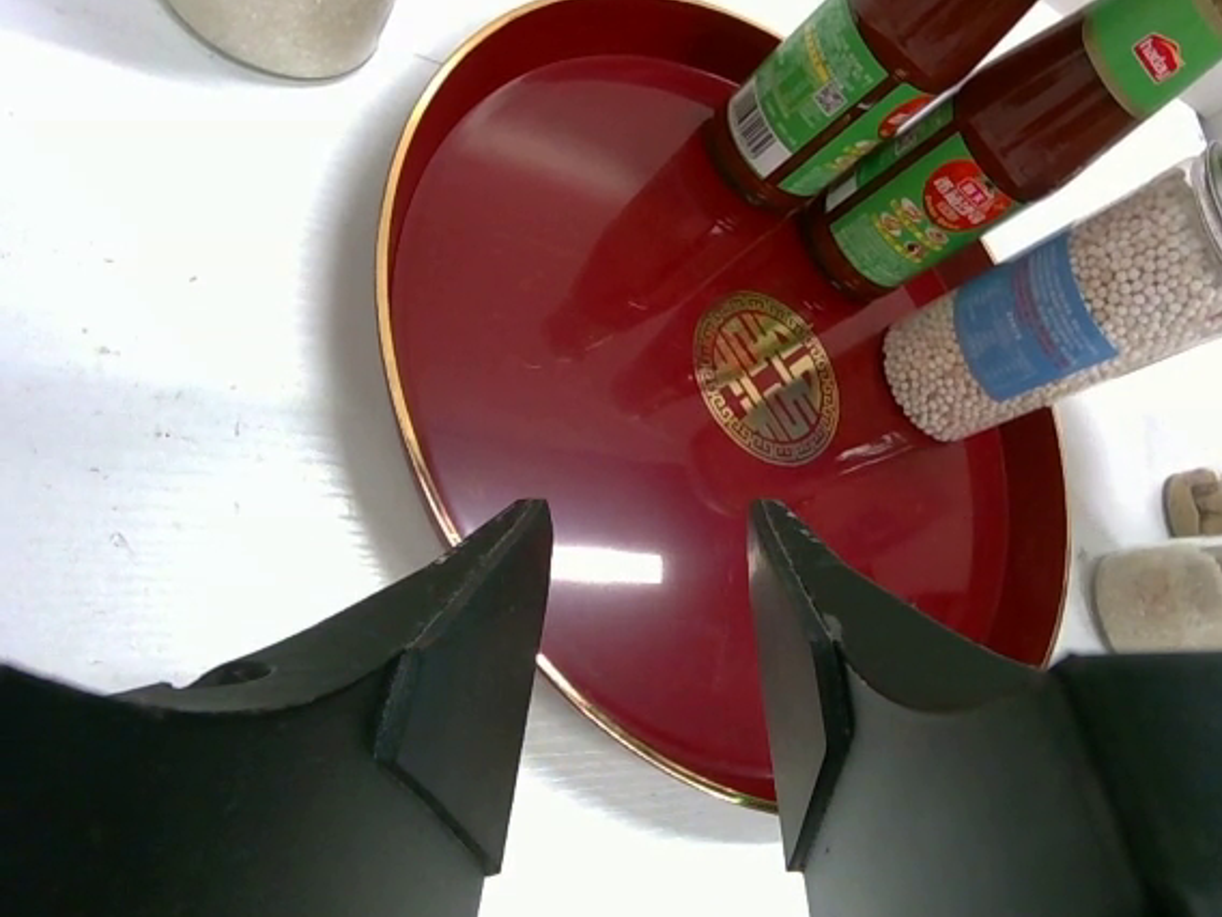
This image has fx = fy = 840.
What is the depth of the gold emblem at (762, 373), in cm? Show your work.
Real size ~ 6.8 cm
Opposite edges: (716, 304), (817, 455)
Apparent size = sqrt((817 - 716)**2 + (455 - 304)**2) = 182 px
Distance from the camera = focal length * real size / apparent size = 840 * 6.8 / 182 = 31.4 cm
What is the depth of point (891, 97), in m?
0.286
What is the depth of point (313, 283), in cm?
23.2
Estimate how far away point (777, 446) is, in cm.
30.7
